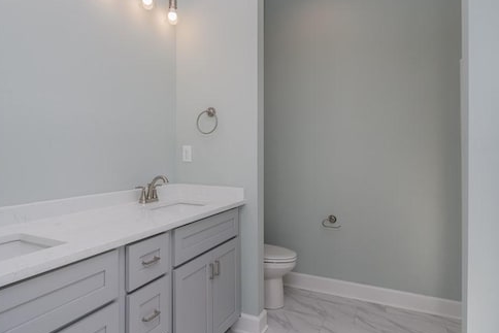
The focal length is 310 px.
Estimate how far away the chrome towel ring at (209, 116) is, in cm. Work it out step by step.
Opposite edges: (207, 107), (207, 135)
True size: about 19.6 cm
Size in the image = 135 - 107 = 28 px
Depth = focal length * true size / size in the image = 310 * 19.6 / 28 = 217.0 cm
